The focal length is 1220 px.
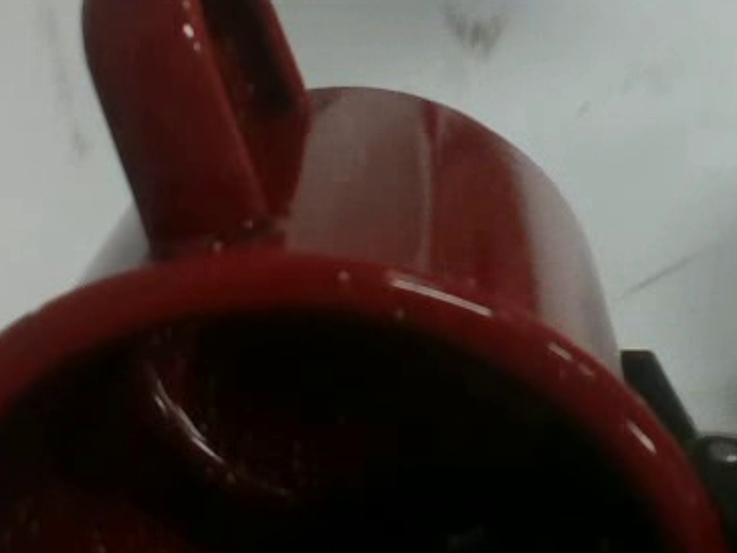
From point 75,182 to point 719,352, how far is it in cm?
23.2

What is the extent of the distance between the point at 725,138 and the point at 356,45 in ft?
0.435

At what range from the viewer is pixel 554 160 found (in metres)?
0.417

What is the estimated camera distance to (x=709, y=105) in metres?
0.411

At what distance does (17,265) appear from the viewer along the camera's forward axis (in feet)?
1.451

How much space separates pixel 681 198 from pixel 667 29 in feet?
0.195

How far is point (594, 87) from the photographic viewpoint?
16.43 inches

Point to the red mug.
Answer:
(318, 380)

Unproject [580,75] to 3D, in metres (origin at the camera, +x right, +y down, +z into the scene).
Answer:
(0.074, -0.070, 0.419)

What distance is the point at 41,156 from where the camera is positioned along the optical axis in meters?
0.443

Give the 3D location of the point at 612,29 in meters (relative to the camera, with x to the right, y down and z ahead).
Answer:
(0.085, -0.086, 0.418)

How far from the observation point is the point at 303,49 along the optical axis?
43.6cm

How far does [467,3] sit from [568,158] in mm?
67

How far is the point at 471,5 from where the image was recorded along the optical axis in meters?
0.428

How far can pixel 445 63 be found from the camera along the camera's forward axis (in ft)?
1.401
